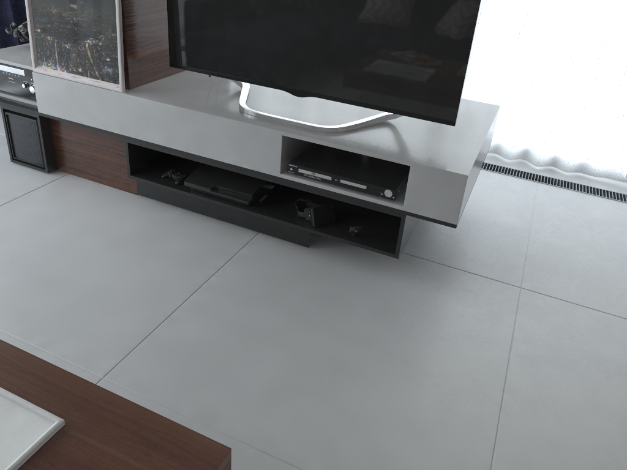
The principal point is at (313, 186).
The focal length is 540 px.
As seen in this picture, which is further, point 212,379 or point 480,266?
point 480,266

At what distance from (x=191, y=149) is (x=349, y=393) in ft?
3.77

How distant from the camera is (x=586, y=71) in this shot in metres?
2.89

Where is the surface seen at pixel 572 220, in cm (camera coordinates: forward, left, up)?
(261, -125, -16)

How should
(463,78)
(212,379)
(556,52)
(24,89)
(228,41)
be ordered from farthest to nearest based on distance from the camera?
(556,52)
(24,89)
(228,41)
(463,78)
(212,379)

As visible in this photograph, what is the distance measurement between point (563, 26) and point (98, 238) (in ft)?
8.30

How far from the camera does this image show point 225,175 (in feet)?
7.57

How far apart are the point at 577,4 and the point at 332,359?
226 centimetres

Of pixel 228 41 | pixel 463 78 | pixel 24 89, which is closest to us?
pixel 463 78

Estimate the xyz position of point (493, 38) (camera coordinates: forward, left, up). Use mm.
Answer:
(2985, -992, 817)

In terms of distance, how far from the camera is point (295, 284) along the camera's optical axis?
1991 millimetres

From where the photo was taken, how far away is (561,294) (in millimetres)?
2068

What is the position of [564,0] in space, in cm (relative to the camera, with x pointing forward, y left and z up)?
(280, -130, 97)

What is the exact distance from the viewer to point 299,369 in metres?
1.62

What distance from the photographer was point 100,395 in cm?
107

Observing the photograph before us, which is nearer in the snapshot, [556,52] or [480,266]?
[480,266]

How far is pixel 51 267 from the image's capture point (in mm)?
1976

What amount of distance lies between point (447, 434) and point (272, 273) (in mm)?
851

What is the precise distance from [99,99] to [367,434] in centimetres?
170

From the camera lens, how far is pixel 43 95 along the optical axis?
2.42m

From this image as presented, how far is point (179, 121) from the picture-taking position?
7.08ft

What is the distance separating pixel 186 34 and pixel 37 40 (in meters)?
0.68

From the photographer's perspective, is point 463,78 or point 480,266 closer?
point 463,78
